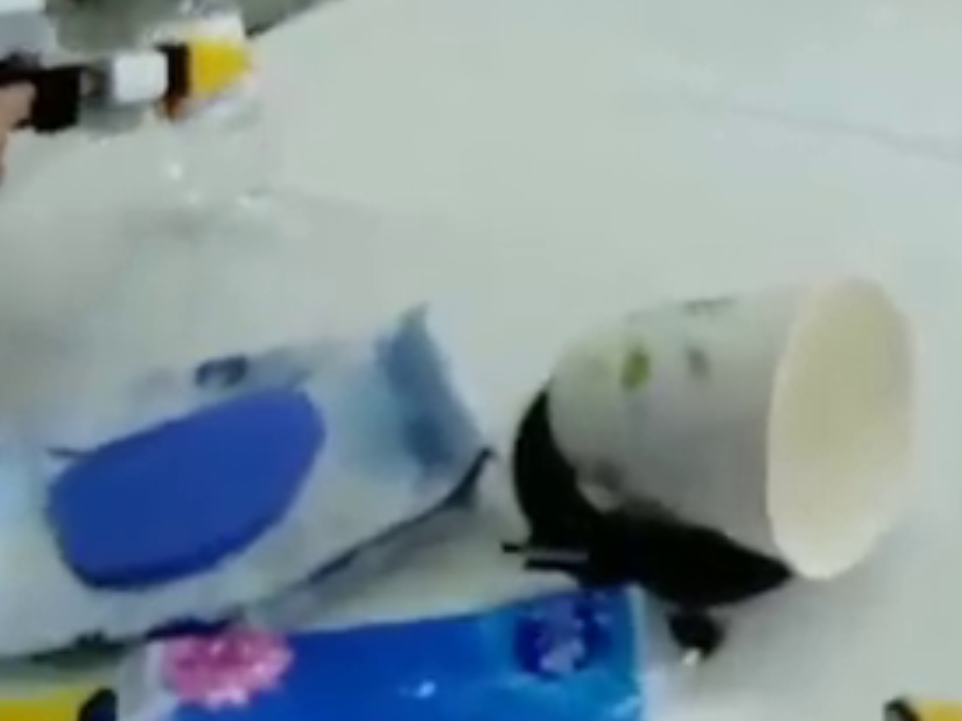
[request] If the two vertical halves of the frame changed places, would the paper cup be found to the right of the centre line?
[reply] No
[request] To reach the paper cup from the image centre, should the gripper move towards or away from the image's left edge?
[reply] Away from
